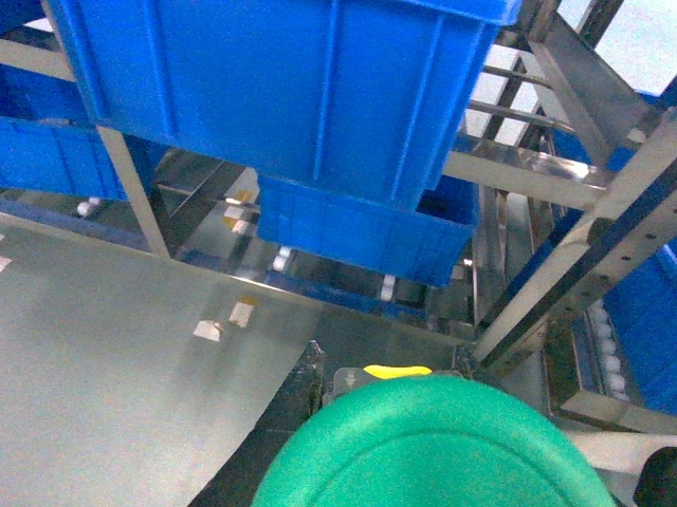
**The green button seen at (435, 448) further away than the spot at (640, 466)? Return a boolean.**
false

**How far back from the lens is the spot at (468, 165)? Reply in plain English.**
Its depth is about 47.7 cm.

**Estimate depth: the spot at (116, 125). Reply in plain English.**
It's about 37.7 cm away.

